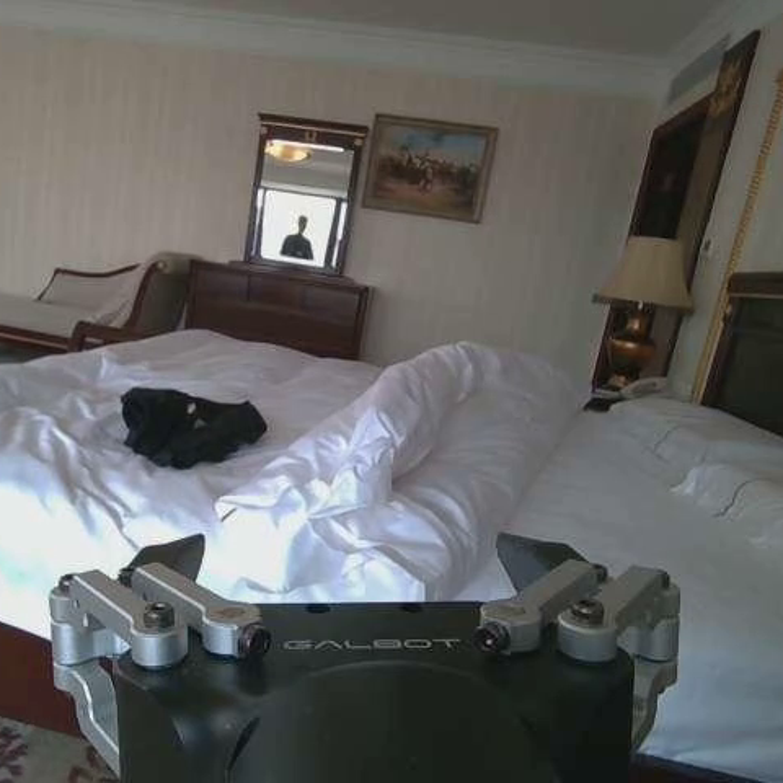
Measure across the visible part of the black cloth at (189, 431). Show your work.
True span ~ 24.3 cm
Edge pixels: (124, 421), (253, 441)
Span in pixels = sqrt((253 - 124)**2 + (441 - 421)**2) = 131 px
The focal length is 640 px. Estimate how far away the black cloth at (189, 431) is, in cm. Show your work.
Depth = focal length * true span / span in pixels = 640 * 24.3 / 131 = 118.7 cm
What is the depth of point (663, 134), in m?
3.650
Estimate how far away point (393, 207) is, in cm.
421.3
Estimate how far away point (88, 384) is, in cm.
157.8
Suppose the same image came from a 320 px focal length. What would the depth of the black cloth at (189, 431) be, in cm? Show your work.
Depth = focal length * true span / span in pixels = 320 * 24.3 / 131 = 59.4 cm
